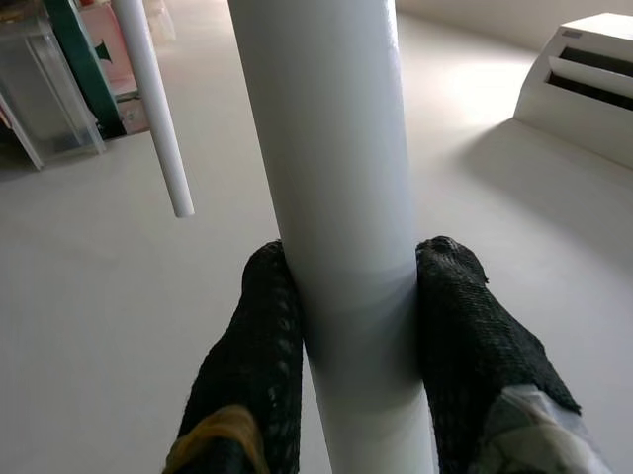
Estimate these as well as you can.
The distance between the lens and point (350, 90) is 61 mm.
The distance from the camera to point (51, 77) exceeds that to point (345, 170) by 774 mm.
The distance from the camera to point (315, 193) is 67 mm.
